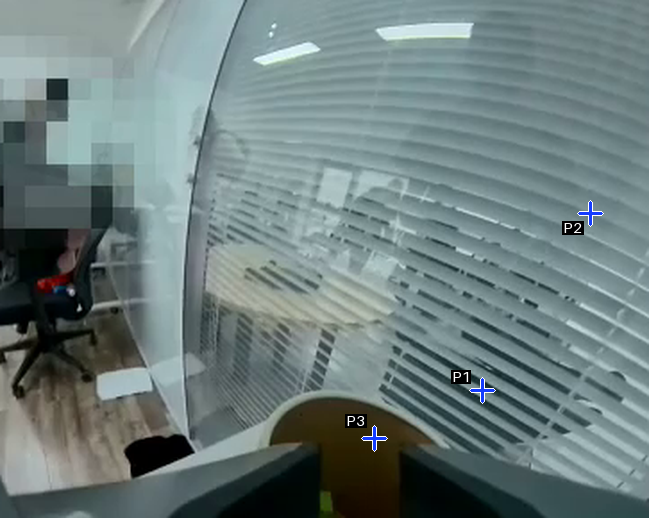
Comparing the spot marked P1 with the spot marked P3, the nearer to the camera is the spot marked P3.
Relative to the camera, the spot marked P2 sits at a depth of 0.212 meters.
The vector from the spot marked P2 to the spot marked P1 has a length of 0.250 meters.
